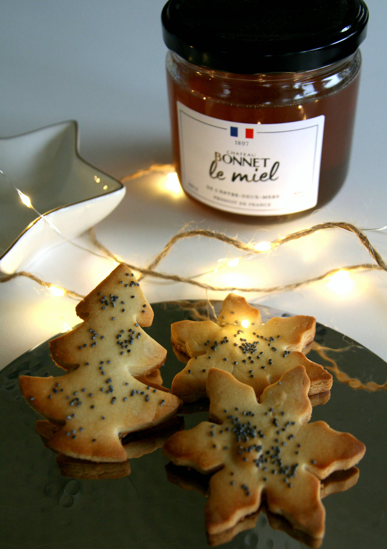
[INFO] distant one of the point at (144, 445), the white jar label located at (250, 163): The white jar label located at (250, 163).
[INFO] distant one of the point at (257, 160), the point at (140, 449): The point at (257, 160).
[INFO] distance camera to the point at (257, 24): 344 millimeters.
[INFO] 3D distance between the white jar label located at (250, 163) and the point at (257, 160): 3 millimeters.
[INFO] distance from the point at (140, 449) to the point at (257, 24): 165 millimeters.
